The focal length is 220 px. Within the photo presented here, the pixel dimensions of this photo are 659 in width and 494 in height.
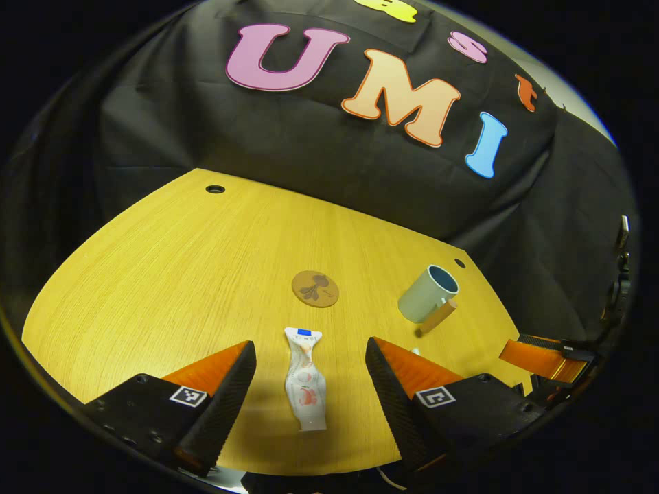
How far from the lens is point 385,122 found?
53.7cm

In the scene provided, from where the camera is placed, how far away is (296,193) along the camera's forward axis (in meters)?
0.69

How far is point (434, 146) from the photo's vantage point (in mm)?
583

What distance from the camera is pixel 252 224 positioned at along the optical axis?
1.501 feet

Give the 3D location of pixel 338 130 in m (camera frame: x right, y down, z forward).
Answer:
(0.030, -0.381, 0.550)

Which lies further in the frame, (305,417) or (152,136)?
(152,136)

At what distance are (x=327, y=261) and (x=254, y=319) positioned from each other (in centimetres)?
21.8

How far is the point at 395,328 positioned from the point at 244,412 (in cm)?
28.6

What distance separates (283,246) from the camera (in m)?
0.44

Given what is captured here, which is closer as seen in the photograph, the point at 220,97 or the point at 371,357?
the point at 371,357

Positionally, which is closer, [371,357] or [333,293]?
[371,357]

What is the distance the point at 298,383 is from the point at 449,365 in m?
0.29

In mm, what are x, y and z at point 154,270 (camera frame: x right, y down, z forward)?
(-269, 40, 258)

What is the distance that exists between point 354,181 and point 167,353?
672mm

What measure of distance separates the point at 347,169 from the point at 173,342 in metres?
0.65

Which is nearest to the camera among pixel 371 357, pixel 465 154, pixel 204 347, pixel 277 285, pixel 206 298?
pixel 371 357

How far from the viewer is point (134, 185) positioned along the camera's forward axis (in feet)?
1.64

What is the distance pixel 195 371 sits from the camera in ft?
0.27

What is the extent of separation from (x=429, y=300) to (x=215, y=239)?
404 mm

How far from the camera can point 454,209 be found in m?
0.73

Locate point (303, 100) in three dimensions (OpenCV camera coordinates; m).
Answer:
(-0.064, -0.461, 0.477)

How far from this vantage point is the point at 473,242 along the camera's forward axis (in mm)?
819

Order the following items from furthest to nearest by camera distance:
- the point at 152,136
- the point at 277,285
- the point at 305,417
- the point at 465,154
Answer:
the point at 465,154, the point at 152,136, the point at 277,285, the point at 305,417
